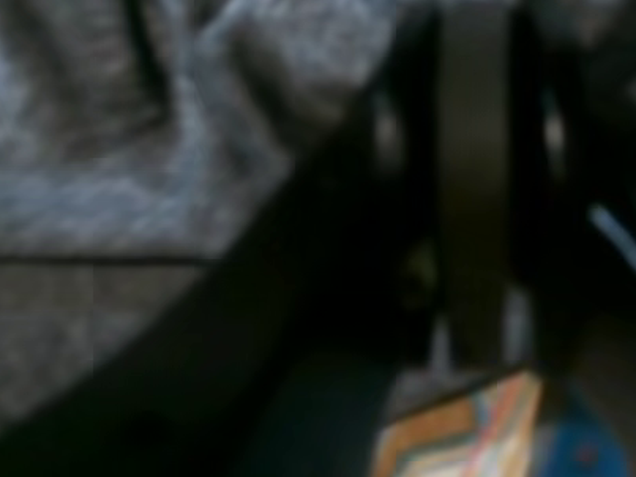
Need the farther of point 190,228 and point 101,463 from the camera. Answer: point 190,228
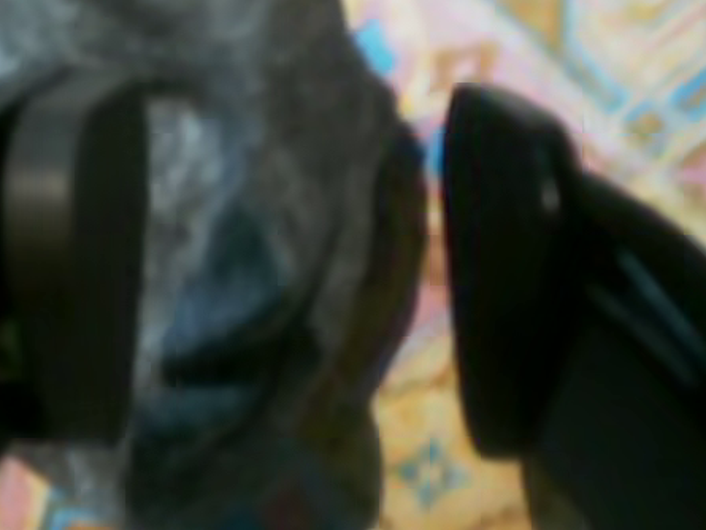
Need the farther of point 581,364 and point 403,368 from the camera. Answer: point 403,368
